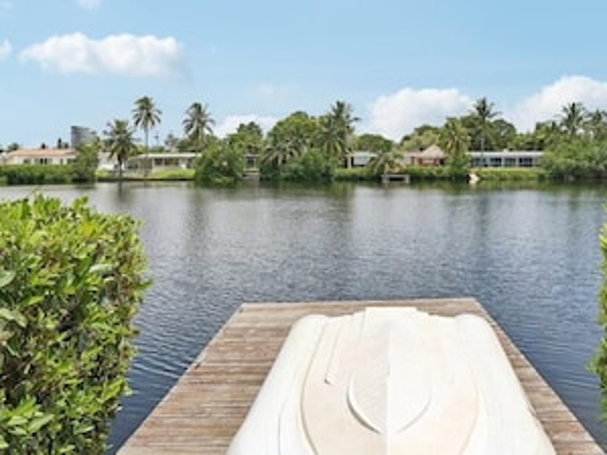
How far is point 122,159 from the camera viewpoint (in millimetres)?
78100

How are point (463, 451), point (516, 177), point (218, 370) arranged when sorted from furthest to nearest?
1. point (516, 177)
2. point (218, 370)
3. point (463, 451)

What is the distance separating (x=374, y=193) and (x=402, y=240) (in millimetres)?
27458

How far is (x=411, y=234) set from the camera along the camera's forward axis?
23.9 m

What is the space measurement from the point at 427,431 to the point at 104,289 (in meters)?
2.10

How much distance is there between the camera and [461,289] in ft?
45.9

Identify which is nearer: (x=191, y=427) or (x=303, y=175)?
(x=191, y=427)

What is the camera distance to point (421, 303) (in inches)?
327

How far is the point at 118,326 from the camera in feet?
13.6

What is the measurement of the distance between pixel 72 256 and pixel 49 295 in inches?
8.3

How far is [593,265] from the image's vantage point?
1641 centimetres

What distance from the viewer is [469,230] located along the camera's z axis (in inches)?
978

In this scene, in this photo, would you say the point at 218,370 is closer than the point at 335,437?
No

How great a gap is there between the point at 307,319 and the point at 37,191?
75.9 inches

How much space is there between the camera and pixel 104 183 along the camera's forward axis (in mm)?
71562

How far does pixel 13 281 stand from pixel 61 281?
0.36 metres

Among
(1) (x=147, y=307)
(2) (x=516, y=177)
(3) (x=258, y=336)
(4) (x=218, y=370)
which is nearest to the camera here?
(4) (x=218, y=370)

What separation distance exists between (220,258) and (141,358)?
9368mm

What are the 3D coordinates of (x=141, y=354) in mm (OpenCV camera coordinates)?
(-2278, 1795, 10118)

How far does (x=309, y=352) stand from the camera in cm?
391

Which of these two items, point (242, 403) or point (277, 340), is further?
point (277, 340)

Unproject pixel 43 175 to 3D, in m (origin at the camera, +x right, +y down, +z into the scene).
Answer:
(-26.21, -5.57, 71.60)

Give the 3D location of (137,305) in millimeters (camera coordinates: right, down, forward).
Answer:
(-1034, 483, 4445)
